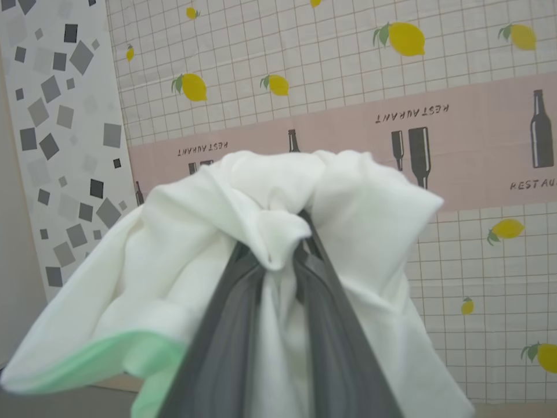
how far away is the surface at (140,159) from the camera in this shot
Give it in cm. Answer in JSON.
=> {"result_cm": 93.6}
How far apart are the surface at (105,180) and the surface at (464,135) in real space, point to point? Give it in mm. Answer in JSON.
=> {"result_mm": 1121}
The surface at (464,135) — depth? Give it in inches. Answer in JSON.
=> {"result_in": 27.5}
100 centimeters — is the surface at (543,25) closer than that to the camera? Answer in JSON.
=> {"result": true}
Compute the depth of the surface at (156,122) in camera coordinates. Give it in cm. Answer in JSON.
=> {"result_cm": 89.6}
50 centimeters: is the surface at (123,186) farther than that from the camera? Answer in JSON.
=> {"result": true}
